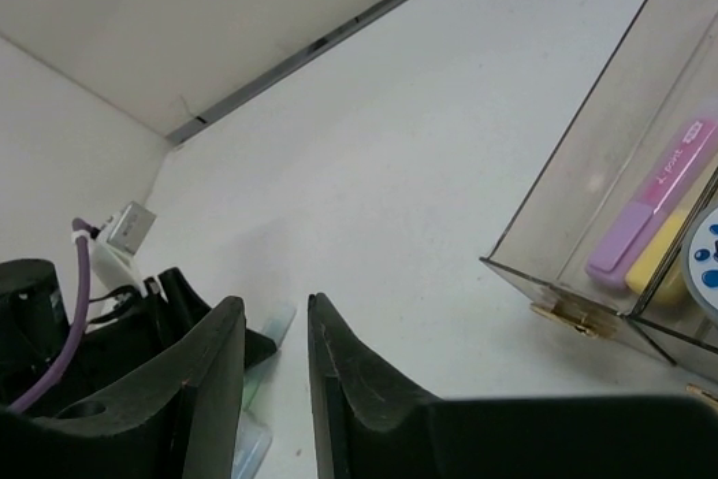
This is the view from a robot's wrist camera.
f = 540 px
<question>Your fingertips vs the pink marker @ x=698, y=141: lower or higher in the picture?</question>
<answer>Lower.</answer>
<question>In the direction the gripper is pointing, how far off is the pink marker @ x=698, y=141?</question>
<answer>Approx. 132 mm.</answer>
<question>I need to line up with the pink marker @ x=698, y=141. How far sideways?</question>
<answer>Right 213 mm.</answer>
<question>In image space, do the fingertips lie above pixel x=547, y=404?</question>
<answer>Yes.</answer>
